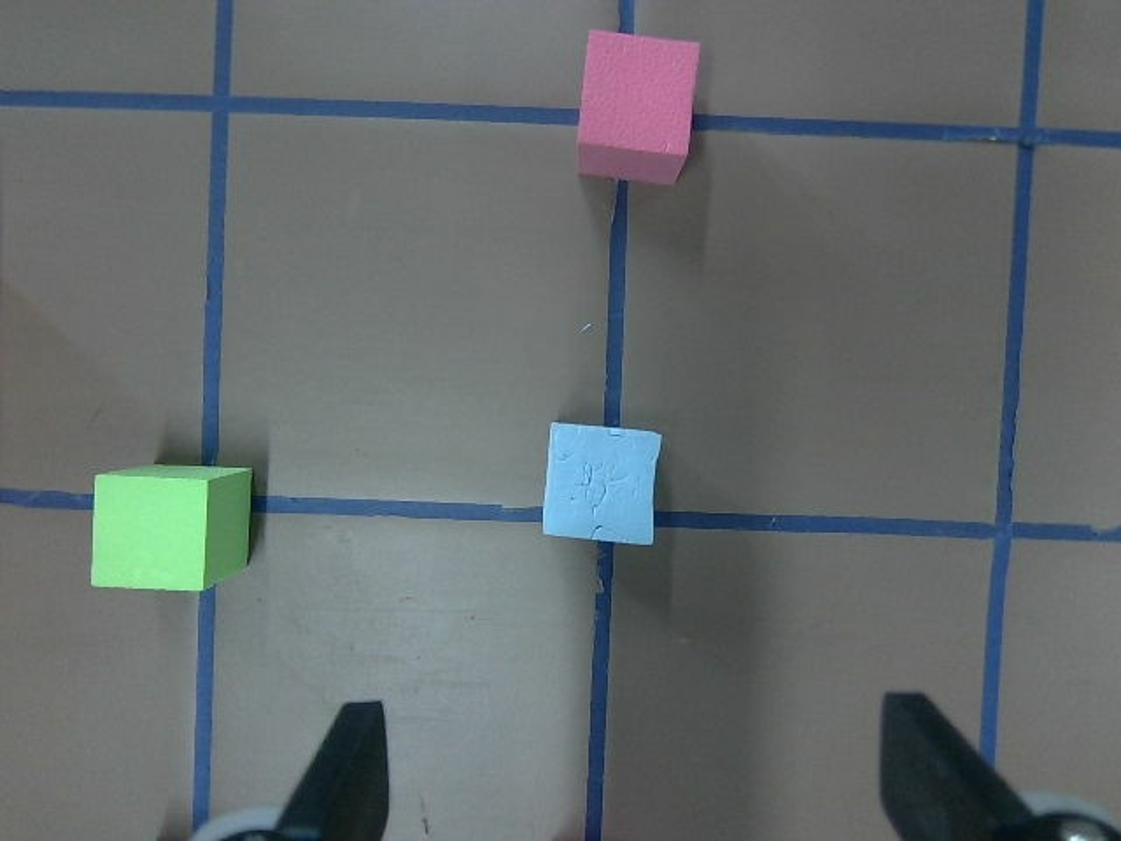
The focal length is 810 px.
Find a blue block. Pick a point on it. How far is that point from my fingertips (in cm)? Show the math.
Where the fingertips would meet: pixel (628, 715), depth ≈ 16.0 cm
Blue block: pixel (601, 468), depth ≈ 42.9 cm
Forward = object depth − fingertip depth = 42.9 − 16.0 = 26.9 cm
Right of the fingertips ≈ 0.7 cm
Down from the fingertips ≈ -3.4 cm
Total distance = √(forward² + right² + down²) = √(26.9² + 0.7² + (-3.4)²) = 27.1 cm
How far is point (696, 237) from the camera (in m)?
0.484
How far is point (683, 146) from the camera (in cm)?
42.5
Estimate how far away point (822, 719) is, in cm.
49.2
